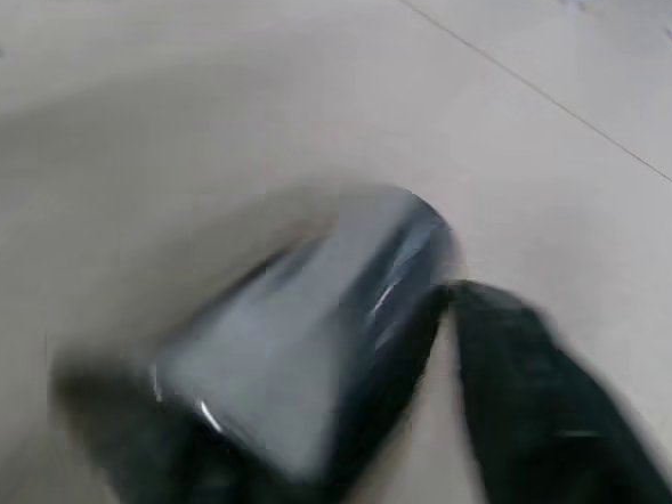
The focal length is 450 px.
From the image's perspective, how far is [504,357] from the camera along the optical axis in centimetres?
6.7

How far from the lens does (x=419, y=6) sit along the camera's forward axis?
0.29m

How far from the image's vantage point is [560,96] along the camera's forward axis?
28.4 cm

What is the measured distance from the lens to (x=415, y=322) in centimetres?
8.7

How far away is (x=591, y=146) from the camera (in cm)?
26.0

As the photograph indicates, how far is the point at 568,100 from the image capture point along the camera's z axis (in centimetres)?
28.4

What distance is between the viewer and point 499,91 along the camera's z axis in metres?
0.26

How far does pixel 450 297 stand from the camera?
88 mm

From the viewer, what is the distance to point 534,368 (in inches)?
2.54
